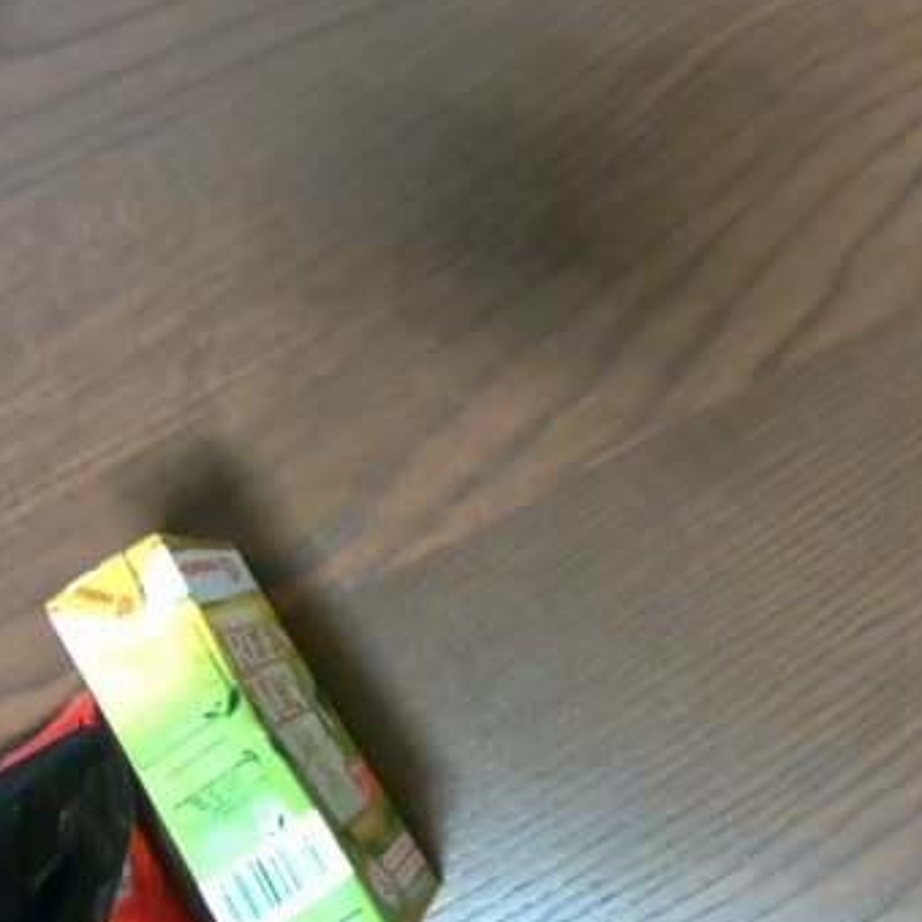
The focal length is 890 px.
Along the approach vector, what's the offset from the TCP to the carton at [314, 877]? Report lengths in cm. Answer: Close to 9.1cm.
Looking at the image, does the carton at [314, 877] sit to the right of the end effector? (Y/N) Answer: N
